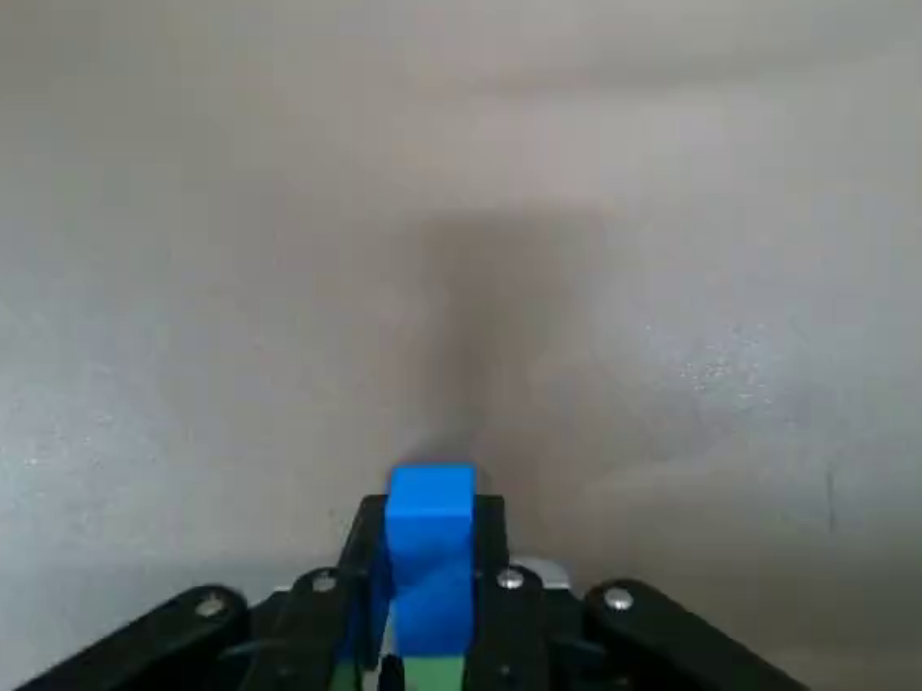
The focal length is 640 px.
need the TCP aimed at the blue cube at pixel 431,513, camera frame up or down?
up
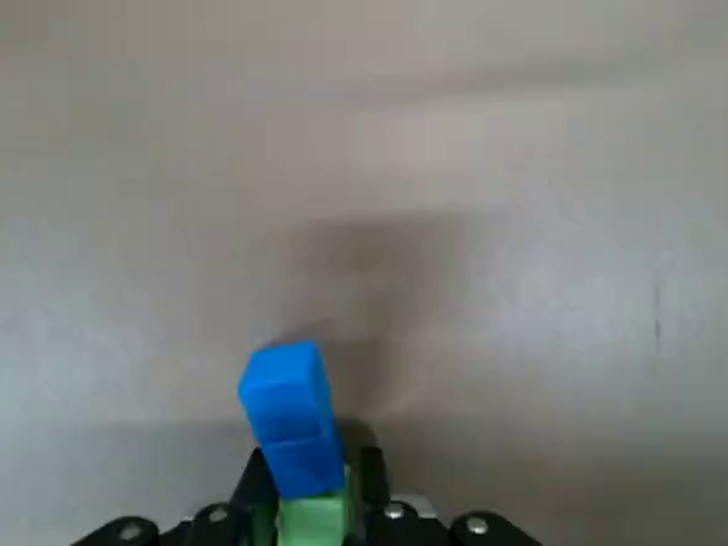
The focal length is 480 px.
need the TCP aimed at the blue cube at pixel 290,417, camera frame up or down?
up
